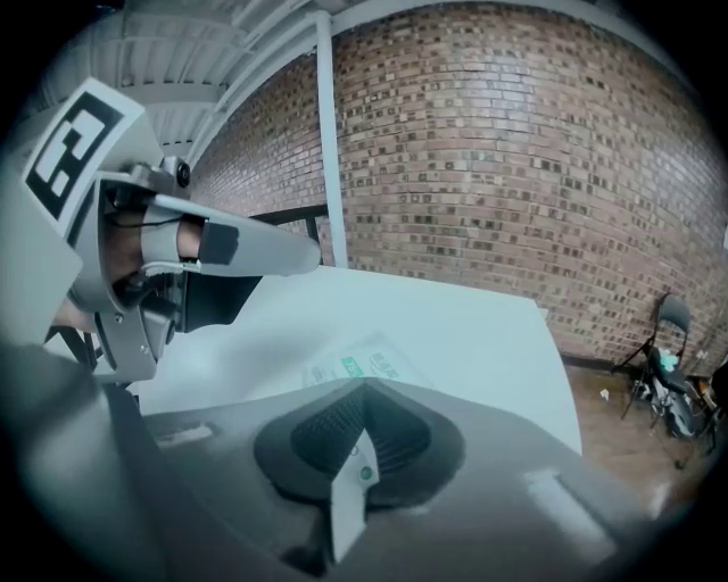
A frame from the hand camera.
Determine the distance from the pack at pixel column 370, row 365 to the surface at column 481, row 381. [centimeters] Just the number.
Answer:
17
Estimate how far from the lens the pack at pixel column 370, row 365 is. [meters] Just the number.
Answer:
0.25
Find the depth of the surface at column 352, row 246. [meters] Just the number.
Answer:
1.28
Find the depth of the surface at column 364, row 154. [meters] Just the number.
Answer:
0.90
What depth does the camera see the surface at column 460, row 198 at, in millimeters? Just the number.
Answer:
795
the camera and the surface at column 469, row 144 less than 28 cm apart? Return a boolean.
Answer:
false
